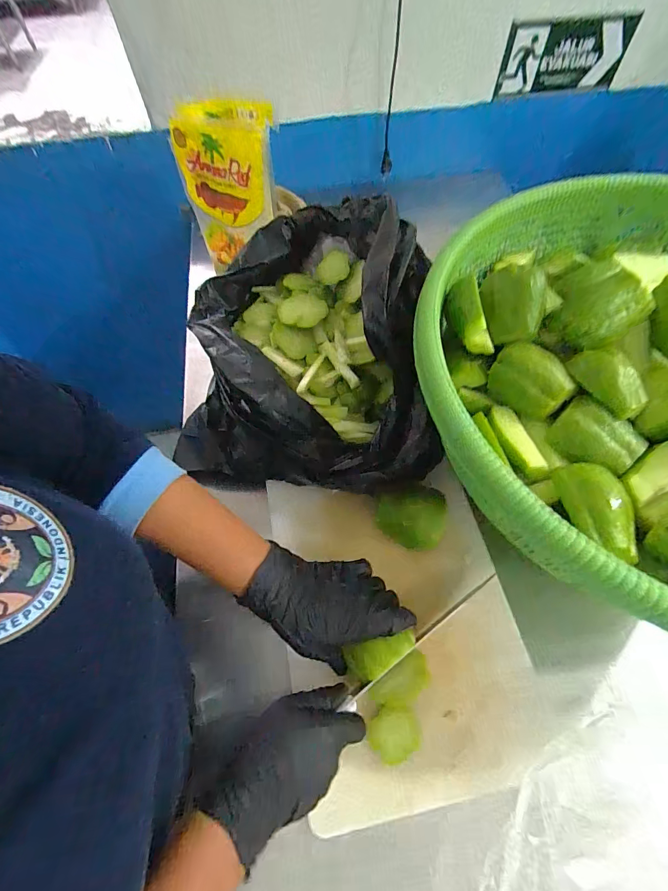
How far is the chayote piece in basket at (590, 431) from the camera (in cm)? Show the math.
Endpoints: (556, 418), (632, 466)
True span ≈ 7.8 cm
Apparent span = √((632 - 556)² + (466 - 418)²) = 90 px
Focal length ≈ 390 px
Depth = focal length · true span / apparent span = 390 · 7.8 / 90 = 33.8 cm
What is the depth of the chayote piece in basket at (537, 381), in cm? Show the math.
Endpoints: (498, 353), (571, 397)
True span ≈ 7.8 cm
Apparent span = √((571 - 498)² + (397 - 353)²) = 85 px
Depth = focal length · true span / apparent span = 390 · 7.8 / 85 = 35.8 cm
